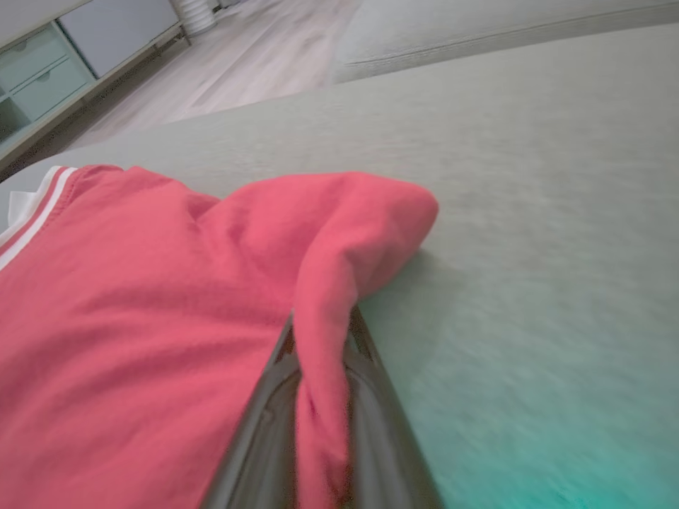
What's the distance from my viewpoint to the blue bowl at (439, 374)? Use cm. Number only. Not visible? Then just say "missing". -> missing
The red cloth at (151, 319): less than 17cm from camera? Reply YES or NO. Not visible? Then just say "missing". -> YES
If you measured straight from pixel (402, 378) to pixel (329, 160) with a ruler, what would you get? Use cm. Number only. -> 12
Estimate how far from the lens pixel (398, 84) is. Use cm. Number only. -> 24
